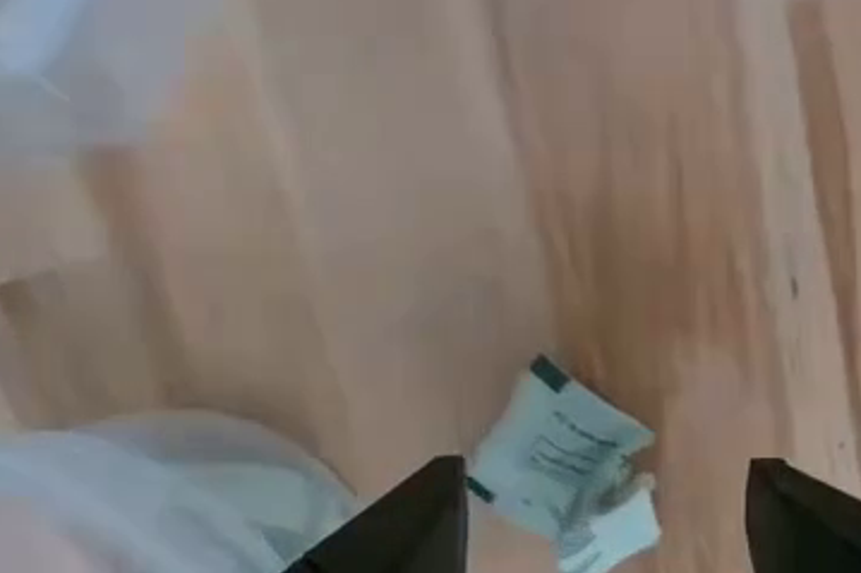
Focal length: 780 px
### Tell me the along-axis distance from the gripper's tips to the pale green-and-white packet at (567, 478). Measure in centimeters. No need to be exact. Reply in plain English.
Something like 2 centimetres.

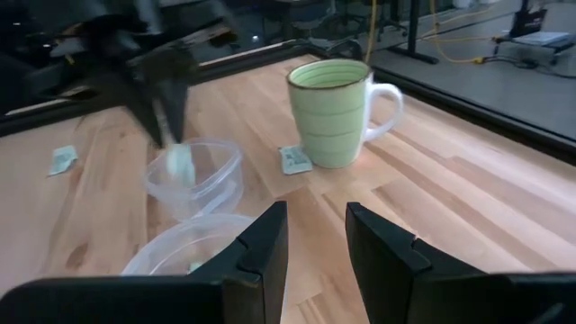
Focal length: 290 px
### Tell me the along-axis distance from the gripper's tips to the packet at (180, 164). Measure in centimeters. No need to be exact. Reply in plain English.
Something like 18 centimetres.

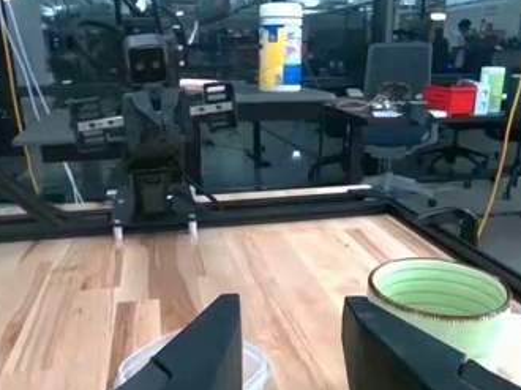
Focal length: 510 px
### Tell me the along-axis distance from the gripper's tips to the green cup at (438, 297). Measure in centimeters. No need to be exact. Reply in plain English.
Something like 23 centimetres.

